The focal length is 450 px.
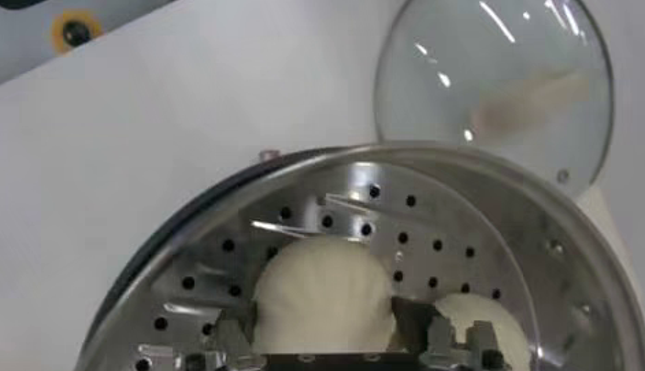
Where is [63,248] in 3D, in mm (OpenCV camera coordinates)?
(-204, 49, 344)

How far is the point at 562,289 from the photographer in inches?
10.58

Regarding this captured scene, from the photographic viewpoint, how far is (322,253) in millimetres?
237

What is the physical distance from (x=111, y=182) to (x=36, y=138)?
0.063m

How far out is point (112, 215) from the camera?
0.356 metres

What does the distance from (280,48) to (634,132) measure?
426 millimetres

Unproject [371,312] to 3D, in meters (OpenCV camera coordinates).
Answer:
(0.025, 0.066, 0.233)

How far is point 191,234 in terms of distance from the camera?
0.167 m

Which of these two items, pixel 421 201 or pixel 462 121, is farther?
pixel 462 121

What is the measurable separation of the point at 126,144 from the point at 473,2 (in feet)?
1.183

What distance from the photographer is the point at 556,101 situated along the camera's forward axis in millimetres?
426

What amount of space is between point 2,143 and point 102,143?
70 millimetres

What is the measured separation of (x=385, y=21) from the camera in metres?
0.437

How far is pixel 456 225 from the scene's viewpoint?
0.927 ft

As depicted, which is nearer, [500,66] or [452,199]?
[452,199]

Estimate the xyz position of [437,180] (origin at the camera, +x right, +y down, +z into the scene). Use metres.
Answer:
(0.069, -0.003, 0.275)

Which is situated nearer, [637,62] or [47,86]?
[47,86]

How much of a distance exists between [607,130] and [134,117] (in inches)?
19.72

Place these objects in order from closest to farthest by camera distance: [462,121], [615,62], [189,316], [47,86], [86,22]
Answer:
[189,316], [47,86], [462,121], [615,62], [86,22]

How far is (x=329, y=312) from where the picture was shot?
0.228 m

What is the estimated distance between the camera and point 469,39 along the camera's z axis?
0.464m

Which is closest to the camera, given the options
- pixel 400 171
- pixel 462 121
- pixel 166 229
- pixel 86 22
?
pixel 166 229

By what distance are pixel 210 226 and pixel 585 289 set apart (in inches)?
8.22
